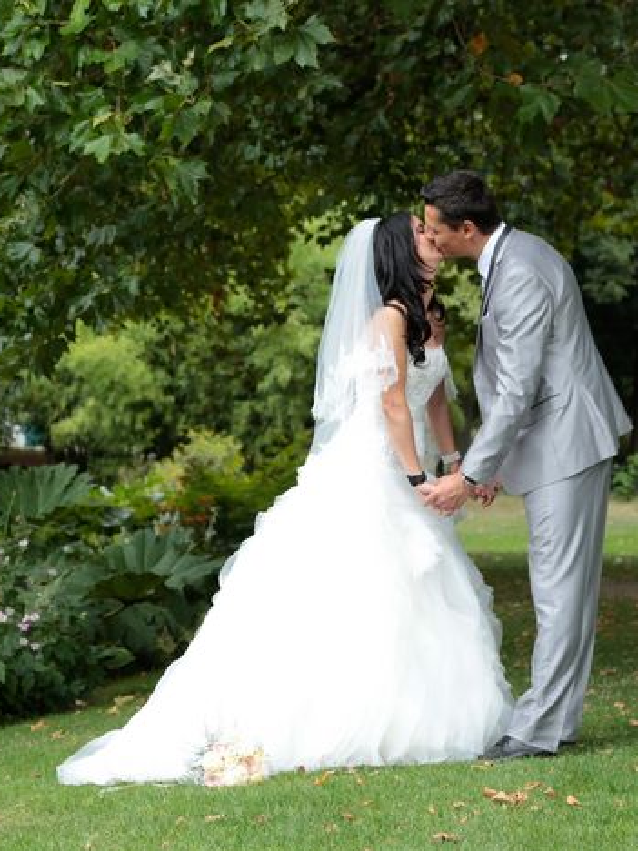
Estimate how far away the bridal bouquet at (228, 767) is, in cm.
671.1
